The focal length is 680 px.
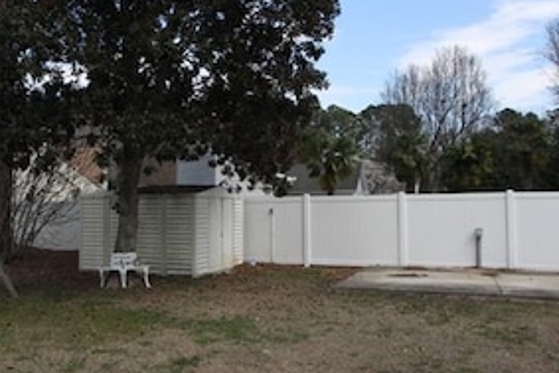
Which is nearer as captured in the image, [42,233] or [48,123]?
[48,123]

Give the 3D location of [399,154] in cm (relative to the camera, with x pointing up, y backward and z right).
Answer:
(137, -3079, 517)

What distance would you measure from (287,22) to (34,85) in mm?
3868

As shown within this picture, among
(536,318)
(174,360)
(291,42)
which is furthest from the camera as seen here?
(291,42)

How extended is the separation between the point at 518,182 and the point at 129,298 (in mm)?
26770

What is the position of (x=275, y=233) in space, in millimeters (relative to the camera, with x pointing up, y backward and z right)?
(-1085, -15595, -129)

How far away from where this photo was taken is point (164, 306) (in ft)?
31.7

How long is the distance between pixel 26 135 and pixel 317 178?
67.6ft

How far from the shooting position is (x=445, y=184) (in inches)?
1269

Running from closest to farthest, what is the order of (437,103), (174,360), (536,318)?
(174,360) < (536,318) < (437,103)

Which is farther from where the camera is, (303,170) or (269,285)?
(303,170)

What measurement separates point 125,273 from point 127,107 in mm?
3440

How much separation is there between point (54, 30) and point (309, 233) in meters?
7.77

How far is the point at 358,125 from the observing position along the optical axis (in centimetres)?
4463

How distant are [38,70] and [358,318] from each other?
18.1ft

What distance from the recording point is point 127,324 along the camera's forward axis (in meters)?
8.26

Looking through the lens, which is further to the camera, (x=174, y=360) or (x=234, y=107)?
(x=234, y=107)

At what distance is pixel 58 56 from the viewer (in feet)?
30.5

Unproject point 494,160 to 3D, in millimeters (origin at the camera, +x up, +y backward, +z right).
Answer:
(1114, -31495, 9348)

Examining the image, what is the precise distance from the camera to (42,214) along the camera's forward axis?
1613cm

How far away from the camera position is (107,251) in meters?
13.8

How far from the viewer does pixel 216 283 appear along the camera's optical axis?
40.5 feet

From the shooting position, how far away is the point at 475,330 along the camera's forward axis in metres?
8.24
